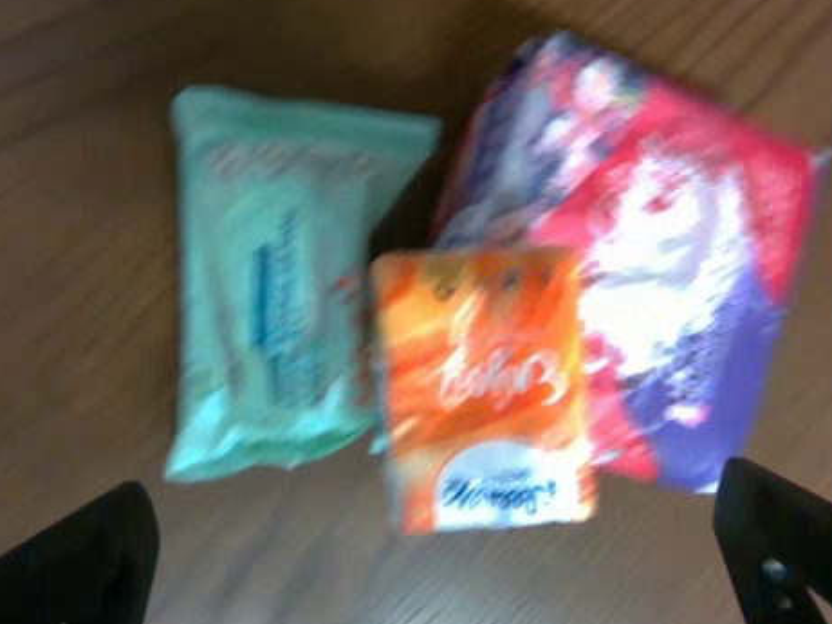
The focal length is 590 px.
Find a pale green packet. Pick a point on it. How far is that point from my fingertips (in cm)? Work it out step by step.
Where the fingertips would meet: pixel (419, 524), depth ≈ 9.5 cm
Pale green packet: pixel (300, 168), depth ≈ 18.1 cm
Ahead = object depth - fingertip depth = 18.1 - 9.5 = 8.6 cm
Right of the fingertips ≈ -3.7 cm
Down from the fingertips ≈ -7.9 cm
Total distance = √(ahead² + right² + down²) = √(8.6² + (-3.7)² + (-7.9)²) = 12.2 cm
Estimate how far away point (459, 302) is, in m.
0.145
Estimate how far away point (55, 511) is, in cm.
19.8
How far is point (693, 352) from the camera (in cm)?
19.2
